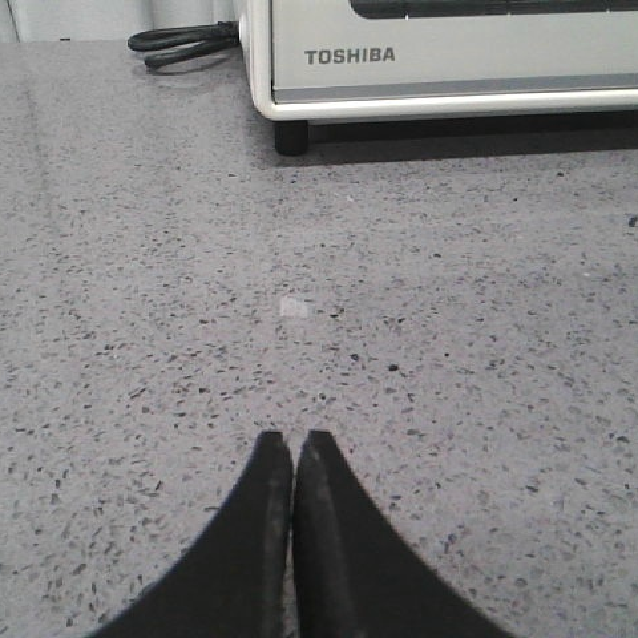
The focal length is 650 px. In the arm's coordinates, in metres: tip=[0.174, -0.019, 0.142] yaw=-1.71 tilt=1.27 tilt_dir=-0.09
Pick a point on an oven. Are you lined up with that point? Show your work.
Oven: pixel (480, 60)
Spot straight below the gripper: (311, 601)
Offset right in the picture ≈ 0.086 m
Offset up in the picture ≈ 0.236 m
Picture right, in the arm's axes = (cos(yaw), sin(yaw)) = (cos(-1.71), sin(-1.71)) = (-0.139, -0.990)
Picture up, in the arm's axes = (-sin(yaw), cos(yaw)) = (0.990, -0.139)
Move = offset right · picture right + offset up · picture up = 0.086 · (-0.139, -0.990) + 0.236 · (0.990, -0.139) = (0.222, -0.118) m
Goal = tip + move = (0.174, -0.019) + (0.222, -0.118) = (0.396, -0.137) m
Length of the move = √(0.222² + (-0.118)²) = 0.251 m
Lined up (within 0.02 m)? 0.251 ≥ 0.02, so no
